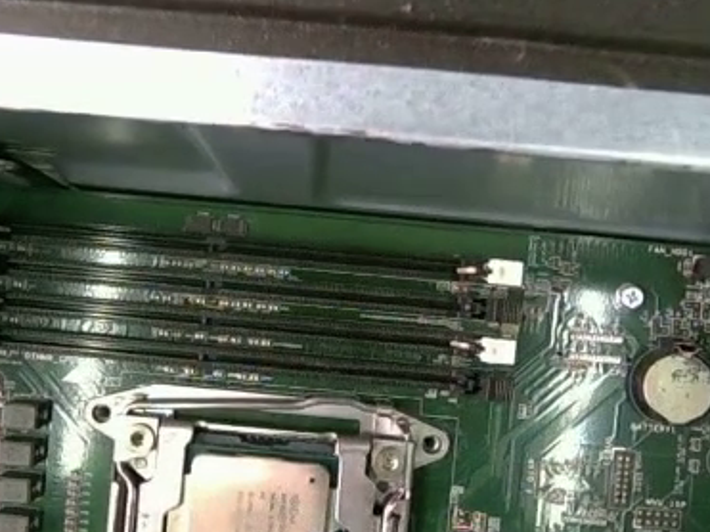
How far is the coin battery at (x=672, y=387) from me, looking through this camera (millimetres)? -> 214mm
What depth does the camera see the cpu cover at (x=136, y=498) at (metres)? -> 0.206m
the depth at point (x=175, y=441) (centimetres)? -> 20.5cm
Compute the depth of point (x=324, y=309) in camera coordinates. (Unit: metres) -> 0.214m
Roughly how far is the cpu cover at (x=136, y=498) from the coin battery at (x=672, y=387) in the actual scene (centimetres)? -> 15.2cm
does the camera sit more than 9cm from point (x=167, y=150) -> yep
